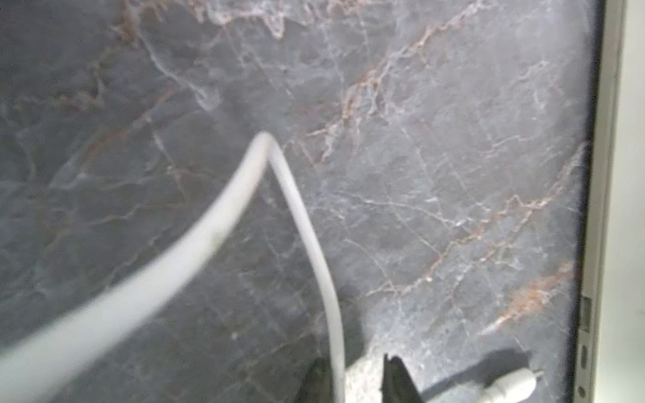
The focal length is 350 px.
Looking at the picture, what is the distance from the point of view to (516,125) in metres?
0.11

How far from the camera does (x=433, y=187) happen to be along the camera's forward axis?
0.11 m

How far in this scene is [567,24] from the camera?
11.6 centimetres

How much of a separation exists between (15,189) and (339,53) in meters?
0.08

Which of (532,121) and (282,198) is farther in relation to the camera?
(532,121)

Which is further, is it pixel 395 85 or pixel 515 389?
pixel 515 389

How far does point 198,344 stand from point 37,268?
38 mm

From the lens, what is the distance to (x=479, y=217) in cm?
11.3

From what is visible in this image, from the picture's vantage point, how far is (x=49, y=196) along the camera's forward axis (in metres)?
0.08

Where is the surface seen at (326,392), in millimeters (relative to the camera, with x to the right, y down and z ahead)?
(1, 42, 84)

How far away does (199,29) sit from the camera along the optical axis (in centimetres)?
8.4

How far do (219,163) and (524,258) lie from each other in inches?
4.24

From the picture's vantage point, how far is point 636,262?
0.12 m

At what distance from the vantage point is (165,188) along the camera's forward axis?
0.284 feet

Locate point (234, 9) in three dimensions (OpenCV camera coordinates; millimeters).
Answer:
(-22, -45, 86)

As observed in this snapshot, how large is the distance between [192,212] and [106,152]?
0.072 feet

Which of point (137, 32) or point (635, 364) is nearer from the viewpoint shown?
point (137, 32)

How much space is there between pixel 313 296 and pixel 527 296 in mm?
81

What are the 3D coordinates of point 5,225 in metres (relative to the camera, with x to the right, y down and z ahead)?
(-0.066, 0.004, 0.079)

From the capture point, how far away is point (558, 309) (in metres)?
0.13
